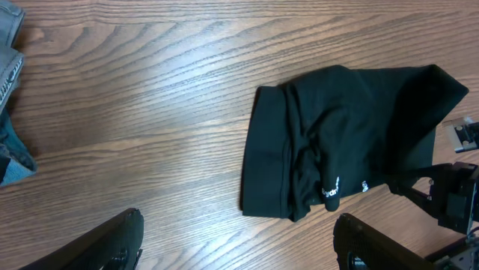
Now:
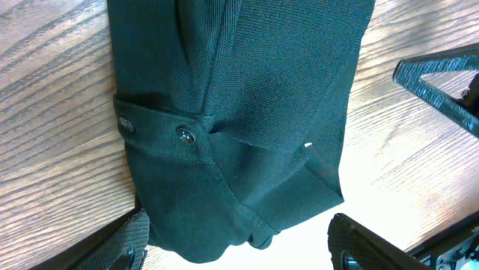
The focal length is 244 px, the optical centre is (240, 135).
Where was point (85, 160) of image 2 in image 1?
[199, 133]
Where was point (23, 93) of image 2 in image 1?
[186, 86]
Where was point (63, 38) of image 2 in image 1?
[214, 64]
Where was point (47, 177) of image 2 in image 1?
[175, 138]
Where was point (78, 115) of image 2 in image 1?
[205, 105]
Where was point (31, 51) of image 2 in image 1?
[198, 66]
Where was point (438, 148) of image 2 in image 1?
hidden
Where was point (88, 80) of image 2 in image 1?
[218, 87]
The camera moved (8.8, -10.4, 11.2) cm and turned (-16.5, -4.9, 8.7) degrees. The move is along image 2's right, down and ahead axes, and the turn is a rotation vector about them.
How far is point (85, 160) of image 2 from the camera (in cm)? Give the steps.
In image 1: (199, 133)
Lens distortion: small
Corrected for the turn = (199, 133) rotated by (16.5, 4.9, -8.7) degrees = (214, 66)
Disparity in x = 214 - 85 = 129 px
Pixels from centre = 214 - 240 = -26 px
Depth = (focal length * move right - pixels from centre * move ahead) / disparity = (244 * 8.8 - (-26) * 11.2) / 129 = (2147.2 - (-291.2)) / 129 = 2438.4 / 129 = 18.9 cm
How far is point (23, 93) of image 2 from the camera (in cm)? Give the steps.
In image 1: (186, 86)
Lens distortion: small
Corrected for the turn = (186, 86) rotated by (16.5, 4.9, -8.7) degrees = (190, 16)
Disparity in x = 190 - 23 = 167 px
Pixels from centre = 190 - 240 = -50 px
Depth = (focal length * move right - pixels from centre * move ahead) / disparity = (244 * 8.8 - (-50) * 11.2) / 167 = (2147.2 - (-560)) / 167 = 2707.2 / 167 = 16.2 cm
